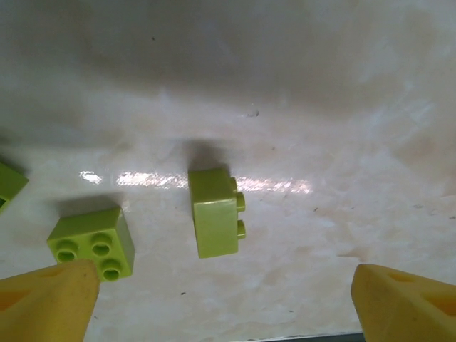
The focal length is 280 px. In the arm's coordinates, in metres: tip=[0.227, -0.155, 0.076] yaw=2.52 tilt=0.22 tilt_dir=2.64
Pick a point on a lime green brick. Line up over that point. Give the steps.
Lime green brick: pixel (13, 181)
Spot straight below the gripper: (209, 219)
Gap right in the picture: about -0.083 m
Gap up in the picture: about 0.017 m
Picture right, in the arm's axes = (cos(yaw), sin(yaw)) = (cos(2.52), sin(2.52)) = (-0.813, 0.582)
Picture up, in the arm's axes = (-sin(yaw), cos(yaw)) = (-0.582, -0.813)
Move = gap right * picture right + gap up * picture up = -0.083 * (-0.813, 0.582) + 0.017 * (-0.582, -0.813) = (0.058, -0.062) m
Target = tip + move = (0.227, -0.155) + (0.058, -0.062) = (0.285, -0.217) m
Length of the move = sqrt(0.058^2 + (-0.062)^2) = 0.085 m
Lined up before the move (within 0.02 m)? 0.085 >= 0.02, so no
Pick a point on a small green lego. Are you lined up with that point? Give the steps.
Small green lego: pixel (97, 236)
Spot straight below the gripper: (209, 219)
Gap right in the picture: about -0.051 m
Gap up in the picture: about -0.012 m
Picture right, in the arm's axes = (cos(yaw), sin(yaw)) = (cos(2.52), sin(2.52)) = (-0.813, 0.582)
Picture up, in the arm's axes = (-sin(yaw), cos(yaw)) = (-0.582, -0.813)
Move = gap right * picture right + gap up * picture up = -0.051 * (-0.813, 0.582) + (-0.012) * (-0.582, -0.813) = (0.048, -0.020) m
Target = tip + move = (0.227, -0.155) + (0.048, -0.020) = (0.275, -0.175) m
Length of the move = sqrt(0.048^2 + (-0.020)^2) = 0.052 m
Lined up (within 0.02 m)? 0.052 >= 0.02, so no
